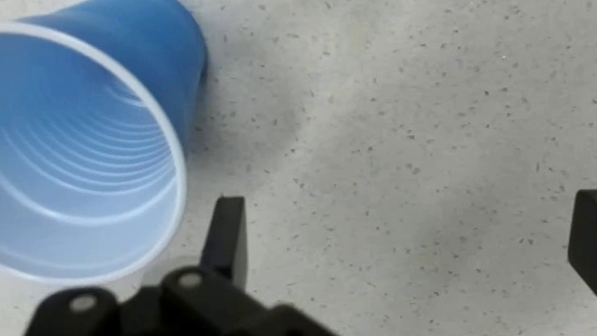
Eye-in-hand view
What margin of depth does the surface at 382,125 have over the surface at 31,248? 85 millimetres
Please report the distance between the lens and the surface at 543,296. 346 millimetres
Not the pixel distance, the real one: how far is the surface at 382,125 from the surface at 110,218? 139 millimetres
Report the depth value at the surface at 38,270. 209 millimetres
